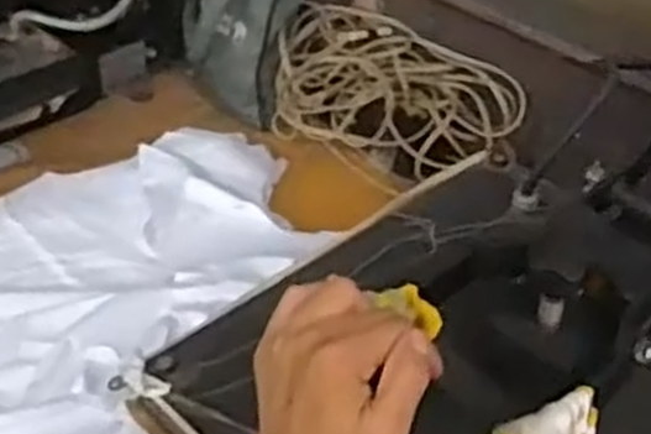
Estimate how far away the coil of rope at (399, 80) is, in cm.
134.0
